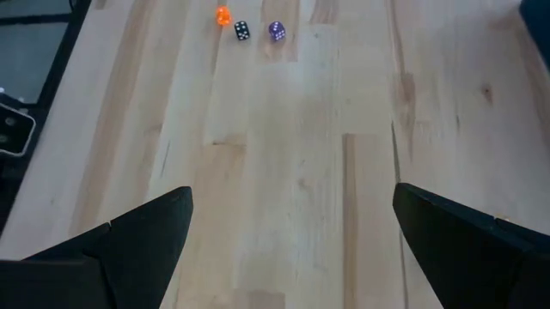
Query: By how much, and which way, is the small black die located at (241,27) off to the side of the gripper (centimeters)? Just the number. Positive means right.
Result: -4.5
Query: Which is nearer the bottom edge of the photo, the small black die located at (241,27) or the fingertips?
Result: the fingertips
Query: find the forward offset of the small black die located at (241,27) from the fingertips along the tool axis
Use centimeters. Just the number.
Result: 23.0
